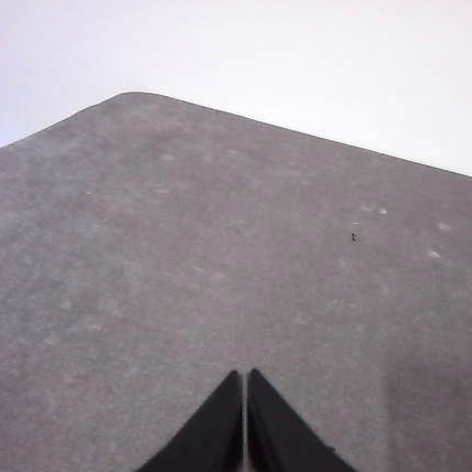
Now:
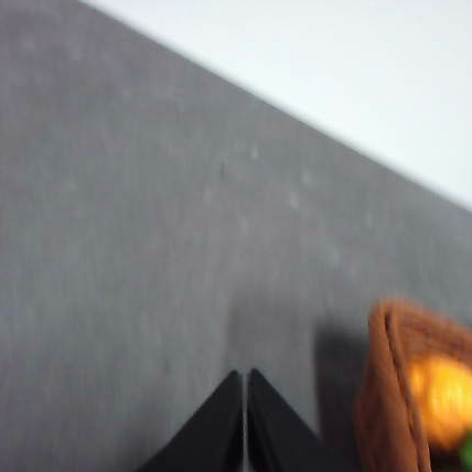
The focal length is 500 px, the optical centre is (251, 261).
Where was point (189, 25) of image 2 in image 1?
[301, 103]
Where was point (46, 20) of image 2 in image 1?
[179, 131]
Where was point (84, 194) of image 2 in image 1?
[230, 284]
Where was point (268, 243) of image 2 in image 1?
[414, 303]
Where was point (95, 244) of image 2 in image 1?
[245, 331]
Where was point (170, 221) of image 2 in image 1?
[311, 296]
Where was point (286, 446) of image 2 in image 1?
on the gripper
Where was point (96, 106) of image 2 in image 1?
[229, 199]
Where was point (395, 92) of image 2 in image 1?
out of view
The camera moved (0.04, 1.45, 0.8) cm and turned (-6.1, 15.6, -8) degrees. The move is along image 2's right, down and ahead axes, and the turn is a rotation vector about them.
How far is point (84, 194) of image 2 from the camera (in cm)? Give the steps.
In image 1: (230, 284)
Lens distortion: small
With the camera's turn undone = (230, 284) rotated by (6.1, -15.6, 8) degrees = (89, 217)
Shift in y = 217 - 194 = 23 px
Pixels from centre = 217 - 261 = -44 px
Depth = (focal length * move down - pixels from centre * move ahead) / shift = (500 * 1.45 - (-44) * 0.8) / 23 = (725 - (-35.2)) / 23 = 760.2 / 23 = 33.1 cm
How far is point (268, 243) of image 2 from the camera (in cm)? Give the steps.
In image 1: (414, 303)
Lens distortion: small
With the camera's turn undone = (414, 303) rotated by (6.1, -15.6, 8) degrees = (269, 261)
Shift in y = 261 - 243 = 18 px
Pixels from centre = 261 - 261 = 0 px
Depth = (focal length * move down - pixels from centre * move ahead) / shift = (500 * 1.45 - 0 * 0.8) / 18 = (725 - 0) / 18 = 725 / 18 = 40.3 cm
